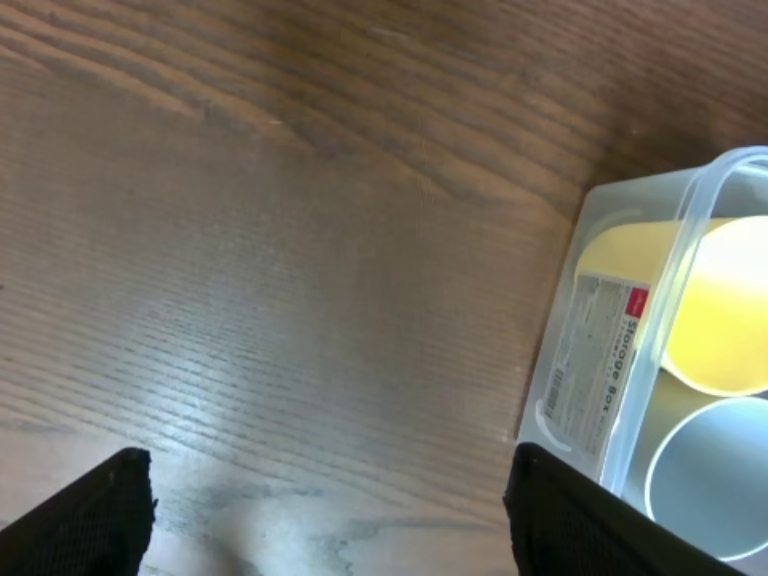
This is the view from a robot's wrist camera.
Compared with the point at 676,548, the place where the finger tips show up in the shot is higher.
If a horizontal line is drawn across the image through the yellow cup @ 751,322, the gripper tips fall below it.
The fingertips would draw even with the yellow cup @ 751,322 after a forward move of 12.6 centimeters.
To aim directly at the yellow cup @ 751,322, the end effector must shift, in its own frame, down.
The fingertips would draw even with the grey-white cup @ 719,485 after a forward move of 11.5 centimeters.
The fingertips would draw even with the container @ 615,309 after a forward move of 13.3 centimeters.
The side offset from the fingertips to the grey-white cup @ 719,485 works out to 19.7 centimeters to the right.
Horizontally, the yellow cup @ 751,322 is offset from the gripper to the right.
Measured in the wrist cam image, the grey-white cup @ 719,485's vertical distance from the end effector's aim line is 12.7 centimeters down.
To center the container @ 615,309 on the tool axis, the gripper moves 13.3 centimeters to the right and 3.8 centimeters down.
